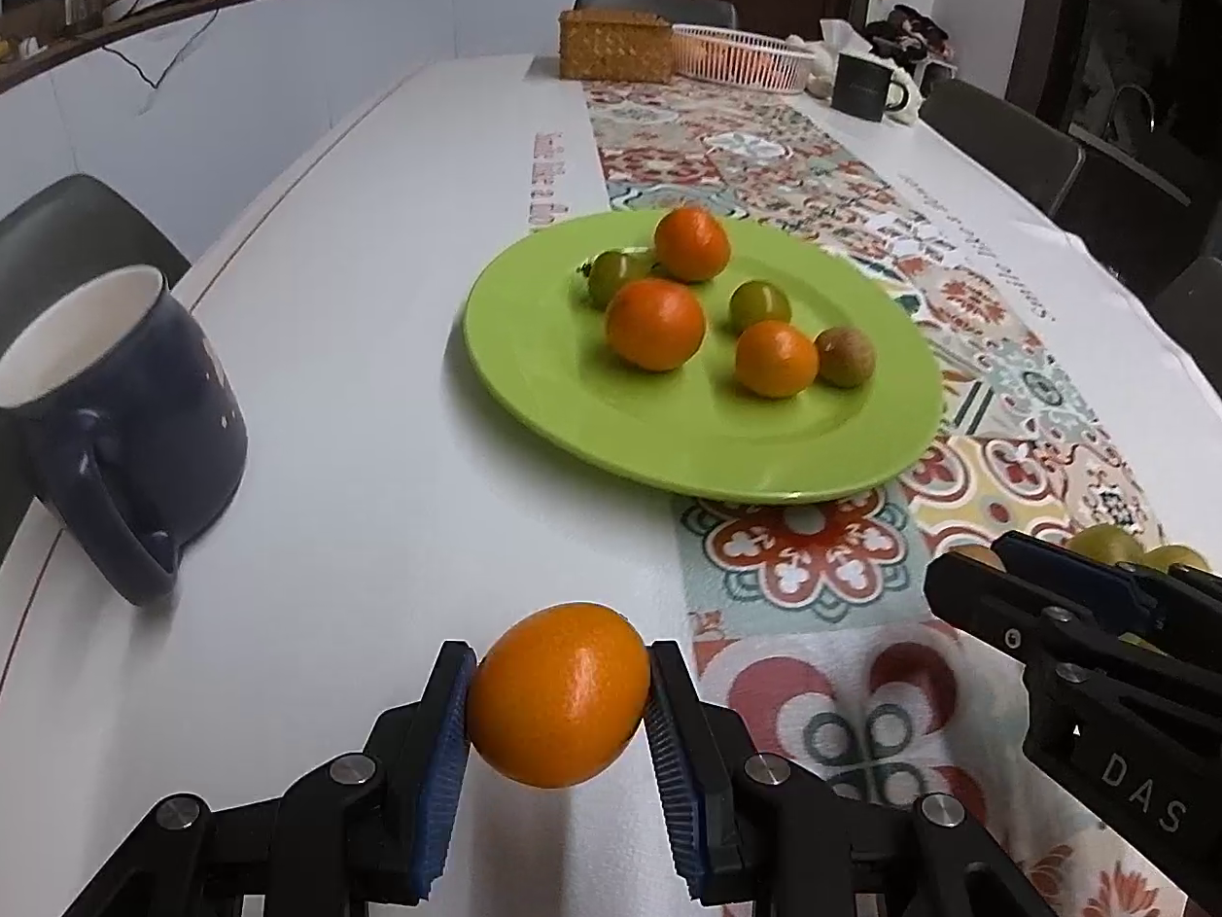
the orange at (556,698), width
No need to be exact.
3 centimeters
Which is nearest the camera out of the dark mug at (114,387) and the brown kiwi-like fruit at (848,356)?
the dark mug
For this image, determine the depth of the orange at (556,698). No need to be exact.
9 centimeters
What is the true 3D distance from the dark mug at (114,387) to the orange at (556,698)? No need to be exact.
16 centimeters
